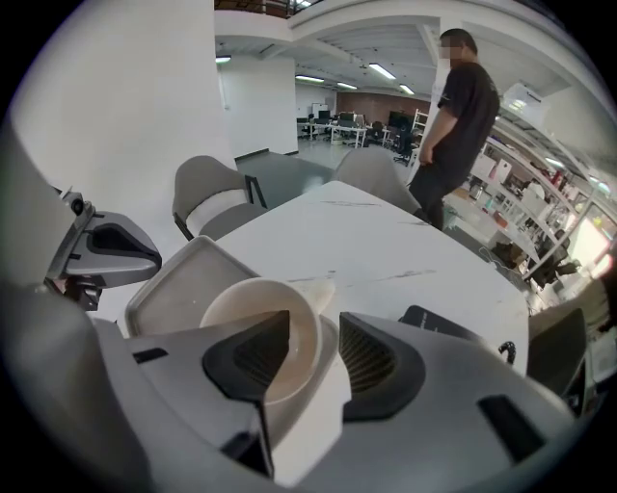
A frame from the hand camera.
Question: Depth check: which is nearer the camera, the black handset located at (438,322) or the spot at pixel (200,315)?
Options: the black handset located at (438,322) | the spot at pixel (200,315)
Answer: the black handset located at (438,322)

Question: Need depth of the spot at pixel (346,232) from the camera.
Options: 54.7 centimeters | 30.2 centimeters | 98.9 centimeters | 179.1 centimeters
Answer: 30.2 centimeters

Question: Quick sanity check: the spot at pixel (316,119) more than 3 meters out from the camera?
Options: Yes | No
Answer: Yes

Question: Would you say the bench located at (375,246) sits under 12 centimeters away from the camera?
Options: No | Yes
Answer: No

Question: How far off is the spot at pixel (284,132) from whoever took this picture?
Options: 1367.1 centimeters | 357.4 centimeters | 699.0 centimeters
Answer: 357.4 centimeters

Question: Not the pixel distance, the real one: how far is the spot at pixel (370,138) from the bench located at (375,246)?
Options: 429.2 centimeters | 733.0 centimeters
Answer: 733.0 centimeters

